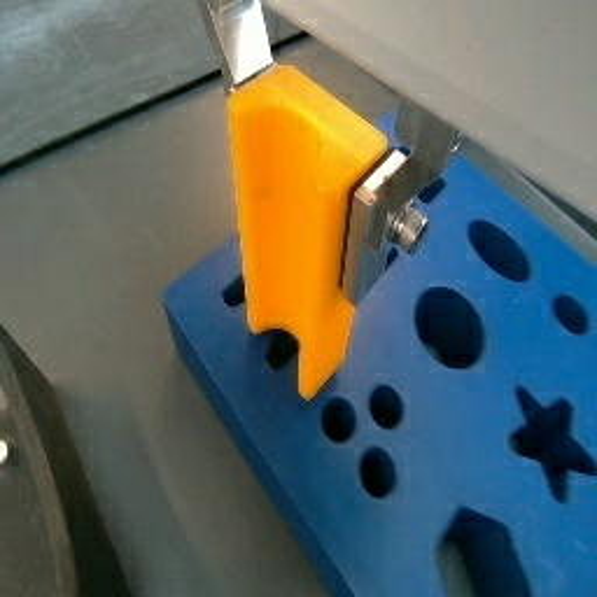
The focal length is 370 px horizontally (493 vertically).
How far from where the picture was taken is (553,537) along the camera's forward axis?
0.169 m

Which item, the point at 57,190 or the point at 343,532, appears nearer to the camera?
the point at 343,532

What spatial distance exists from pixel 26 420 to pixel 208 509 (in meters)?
0.099

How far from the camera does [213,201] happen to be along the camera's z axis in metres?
0.310

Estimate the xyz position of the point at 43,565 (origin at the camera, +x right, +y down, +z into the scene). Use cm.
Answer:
(-12.8, 10.3, 18.5)

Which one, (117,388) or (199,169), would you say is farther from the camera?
(199,169)

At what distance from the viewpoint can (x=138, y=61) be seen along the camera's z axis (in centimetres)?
34.4

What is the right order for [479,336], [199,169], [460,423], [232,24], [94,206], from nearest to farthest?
[232,24] → [460,423] → [479,336] → [94,206] → [199,169]

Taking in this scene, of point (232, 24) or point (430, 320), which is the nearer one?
point (232, 24)

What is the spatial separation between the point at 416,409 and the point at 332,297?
8.2 cm

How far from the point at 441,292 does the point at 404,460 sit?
0.295 feet

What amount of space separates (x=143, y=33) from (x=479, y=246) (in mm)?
332

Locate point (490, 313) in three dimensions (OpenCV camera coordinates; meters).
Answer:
(0.122, 0.007, 0.221)

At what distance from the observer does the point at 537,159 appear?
0.065 metres

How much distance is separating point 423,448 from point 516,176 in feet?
0.901

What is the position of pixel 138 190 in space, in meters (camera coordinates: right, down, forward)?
(-0.130, -0.069, 0.309)

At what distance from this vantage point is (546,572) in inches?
6.39

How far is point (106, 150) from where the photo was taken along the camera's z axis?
0.327 meters

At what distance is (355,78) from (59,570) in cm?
40.8

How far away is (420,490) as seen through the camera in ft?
0.569

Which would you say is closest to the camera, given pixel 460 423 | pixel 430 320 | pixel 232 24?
pixel 232 24

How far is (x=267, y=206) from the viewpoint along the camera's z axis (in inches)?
5.81

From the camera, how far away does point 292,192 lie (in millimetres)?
141
